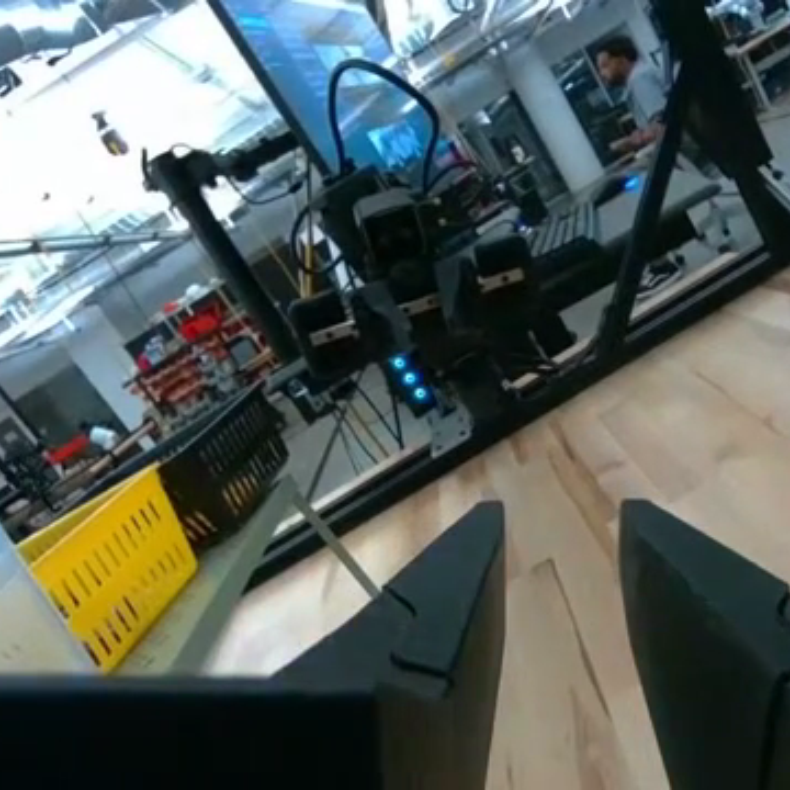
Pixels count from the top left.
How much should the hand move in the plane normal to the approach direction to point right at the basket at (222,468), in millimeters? Go 168mm left and 116mm down.
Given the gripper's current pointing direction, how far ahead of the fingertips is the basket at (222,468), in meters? 0.265m ahead.
